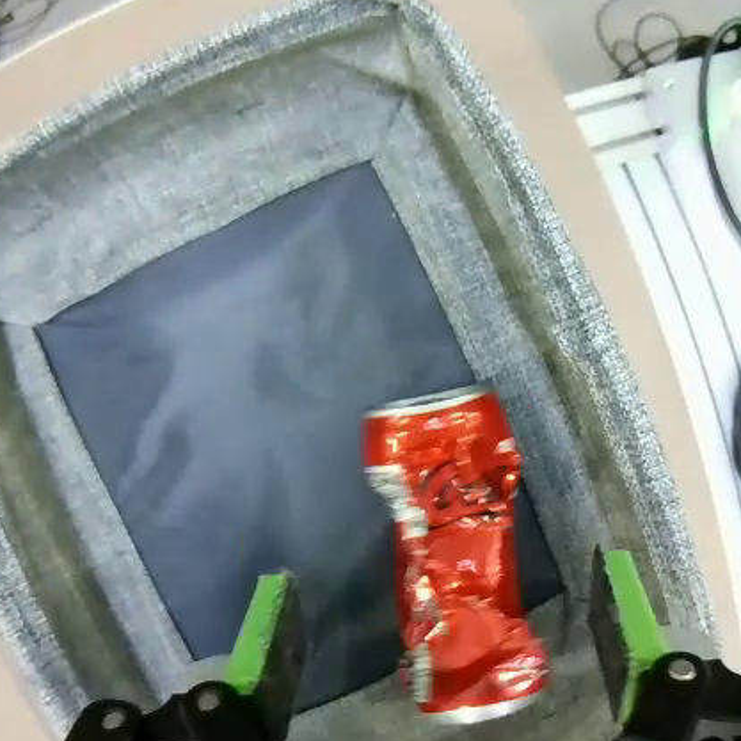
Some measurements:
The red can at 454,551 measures 4.4 cm across.
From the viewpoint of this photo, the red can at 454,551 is 21.9 cm away.
